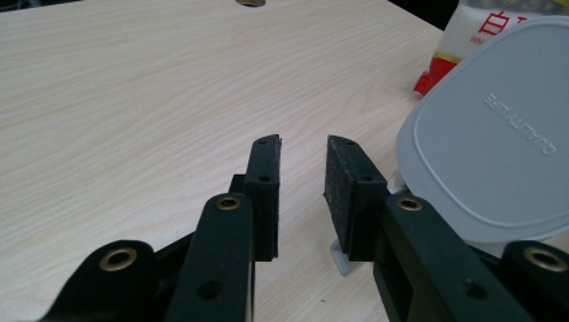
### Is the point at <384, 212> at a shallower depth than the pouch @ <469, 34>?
Yes

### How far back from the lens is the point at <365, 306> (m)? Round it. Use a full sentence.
The point at <365, 306> appears at a camera distance of 0.20 m.

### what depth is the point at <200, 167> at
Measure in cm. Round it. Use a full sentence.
From the lens, the point at <200, 167> is about 25 cm away.

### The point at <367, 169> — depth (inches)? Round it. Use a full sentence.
The point at <367, 169> sits 3 in from the camera.

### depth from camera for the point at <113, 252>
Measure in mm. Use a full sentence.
In camera coordinates, the point at <113, 252> has a depth of 61 mm.

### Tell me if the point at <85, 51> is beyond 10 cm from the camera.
Yes

